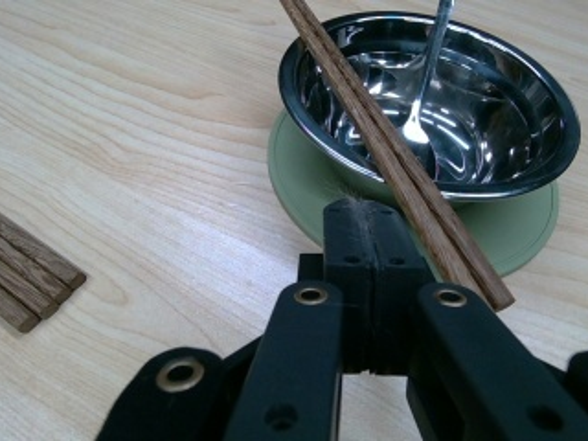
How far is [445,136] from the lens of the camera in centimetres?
22.1

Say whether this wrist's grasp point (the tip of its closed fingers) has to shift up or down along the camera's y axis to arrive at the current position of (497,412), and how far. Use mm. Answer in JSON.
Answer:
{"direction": "down", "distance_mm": 17}

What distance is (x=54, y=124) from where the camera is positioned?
23.0cm

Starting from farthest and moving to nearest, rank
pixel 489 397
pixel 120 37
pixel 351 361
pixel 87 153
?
pixel 120 37 → pixel 87 153 → pixel 351 361 → pixel 489 397

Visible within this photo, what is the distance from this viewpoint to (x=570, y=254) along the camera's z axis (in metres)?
0.188

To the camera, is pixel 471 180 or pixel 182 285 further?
pixel 471 180

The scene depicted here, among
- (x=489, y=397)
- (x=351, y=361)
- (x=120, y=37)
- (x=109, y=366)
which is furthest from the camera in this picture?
(x=120, y=37)

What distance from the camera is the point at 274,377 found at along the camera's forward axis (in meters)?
0.054

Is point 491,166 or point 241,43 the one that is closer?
point 491,166

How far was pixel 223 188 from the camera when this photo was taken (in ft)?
0.675

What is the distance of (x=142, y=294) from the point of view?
170 millimetres

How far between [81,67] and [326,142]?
7.66 inches

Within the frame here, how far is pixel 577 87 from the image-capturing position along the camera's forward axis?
0.276 m

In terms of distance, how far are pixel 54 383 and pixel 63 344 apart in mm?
14

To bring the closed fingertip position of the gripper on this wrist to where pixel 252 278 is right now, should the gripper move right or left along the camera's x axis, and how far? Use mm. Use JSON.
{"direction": "left", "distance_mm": 35}

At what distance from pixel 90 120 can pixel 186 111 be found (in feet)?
0.170

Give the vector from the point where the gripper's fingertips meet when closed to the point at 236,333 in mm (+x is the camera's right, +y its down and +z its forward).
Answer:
(-40, 39, 50)

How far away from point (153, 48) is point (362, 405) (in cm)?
25.8

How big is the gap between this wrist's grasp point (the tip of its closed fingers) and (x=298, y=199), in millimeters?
90

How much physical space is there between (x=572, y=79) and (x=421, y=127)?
0.517 ft

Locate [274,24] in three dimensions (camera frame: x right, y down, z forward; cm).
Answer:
(-1.4, -15.0, 30.6)

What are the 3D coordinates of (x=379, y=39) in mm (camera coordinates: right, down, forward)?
(48, -102, 221)

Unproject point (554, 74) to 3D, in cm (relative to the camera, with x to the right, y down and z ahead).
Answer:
(19.7, -11.1, 28.6)

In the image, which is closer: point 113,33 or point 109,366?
point 109,366

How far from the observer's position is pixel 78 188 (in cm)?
20.3

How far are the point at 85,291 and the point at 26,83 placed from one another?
6.11 inches

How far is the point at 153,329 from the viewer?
6.37 inches
